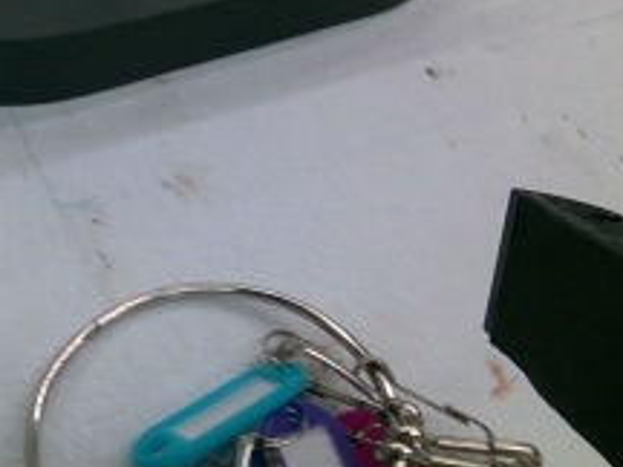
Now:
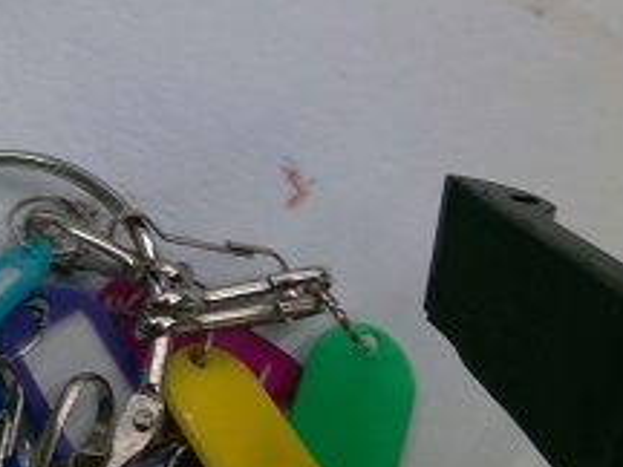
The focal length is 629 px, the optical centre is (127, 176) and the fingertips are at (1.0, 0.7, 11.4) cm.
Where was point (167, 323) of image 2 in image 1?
[406, 450]
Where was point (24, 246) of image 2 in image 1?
[278, 365]
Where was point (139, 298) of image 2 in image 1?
[378, 427]
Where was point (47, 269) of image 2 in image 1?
[303, 386]
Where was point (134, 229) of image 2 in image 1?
[374, 373]
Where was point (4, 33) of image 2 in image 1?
[263, 201]
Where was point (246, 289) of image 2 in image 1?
[470, 445]
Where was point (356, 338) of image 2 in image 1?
out of view
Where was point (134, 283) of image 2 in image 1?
[373, 414]
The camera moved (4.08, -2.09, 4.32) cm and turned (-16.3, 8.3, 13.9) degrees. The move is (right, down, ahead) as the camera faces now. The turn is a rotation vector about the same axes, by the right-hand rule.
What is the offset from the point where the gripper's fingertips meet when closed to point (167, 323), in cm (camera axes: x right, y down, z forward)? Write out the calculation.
Same point in image 1: (406, 450)
Lens distortion: small
Without the rotation = (406, 450) rotated by (16.3, -8.3, -13.9) degrees = (320, 194)
Parallax in x = 320 - 167 = 153 px
Pixels from centre = 320 - 127 = 193 px
Depth = (focal length * move right - pixels from centre * move ahead) / parallax = (629 * 4.08 - 193 * 4.32) / 153 = (2566.32 - 833.76) / 153 = 1732.56 / 153 = 11.3 cm
Right of the camera = (x - centre x) * depth / focal length = (167 - 127) * 11.3 / 629 = 0.7 cm
Down from the camera = (y - centre y) * depth / focal length = (323 - 176) * 11.3 / 629 = 2.6 cm
Offset = (right, down, depth) - fingertips = (0.7, 2.6, 11.3) - (1.0, 0.7, 11.4) = (-0.3, 1.9, -0.1) cm
Between the fingers? no
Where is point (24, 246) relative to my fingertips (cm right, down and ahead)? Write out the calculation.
Same point in image 1: (278, 365)
Lens distortion: small
Without the rotation = (278, 365) rotated by (16.3, -8.3, -13.9) degrees = (198, 152)
Parallax in x = 198 - 24 = 174 px
Pixels from centre = 198 - 127 = 71 px
Depth = (focal length * move right - pixels from centre * move ahead) / parallax = (629 * 4.08 - 71 * 4.32) / 174 = (2566.32 - 306.72) / 174 = 2259.6 / 174 = 13.0 cm
Right of the camera = (x - centre x) * depth / focal length = (24 - 127) * 13.0 / 629 = -2.1 cm
Down from the camera = (y - centre y) * depth / focal length = (246 - 176) * 13.0 / 629 = 1.4 cm
Offset = (right, down, depth) - fingertips = (-2.1, 1.4, 13.0) - (1.0, 0.7, 11.4) = (-3.1, 0.7, 1.6) cm
Between the fingers? maybe
